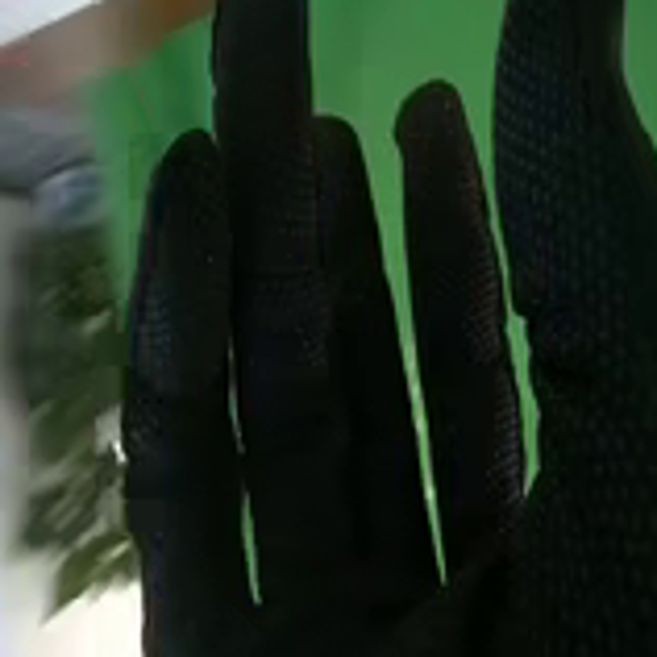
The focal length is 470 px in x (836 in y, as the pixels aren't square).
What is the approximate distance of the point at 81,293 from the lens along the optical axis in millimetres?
2876

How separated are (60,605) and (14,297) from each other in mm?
1038

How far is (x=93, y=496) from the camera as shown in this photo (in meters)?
2.873

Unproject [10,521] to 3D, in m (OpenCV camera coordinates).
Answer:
(-1.760, 0.606, 2.743)

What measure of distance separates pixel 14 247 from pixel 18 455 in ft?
2.208

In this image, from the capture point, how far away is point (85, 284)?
288.5cm

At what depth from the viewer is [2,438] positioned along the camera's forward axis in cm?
272.3

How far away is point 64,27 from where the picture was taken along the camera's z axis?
31.7cm

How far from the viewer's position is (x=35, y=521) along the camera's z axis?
2.851 meters

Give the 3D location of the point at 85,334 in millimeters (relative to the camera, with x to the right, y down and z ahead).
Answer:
(-1417, 21, 2865)

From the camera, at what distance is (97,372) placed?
2.860 m

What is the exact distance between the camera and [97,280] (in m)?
2.896

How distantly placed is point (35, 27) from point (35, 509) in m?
3.037

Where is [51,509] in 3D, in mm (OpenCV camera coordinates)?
(-1600, 593, 2854)

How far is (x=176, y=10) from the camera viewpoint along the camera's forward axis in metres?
0.335

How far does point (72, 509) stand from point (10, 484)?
0.317m
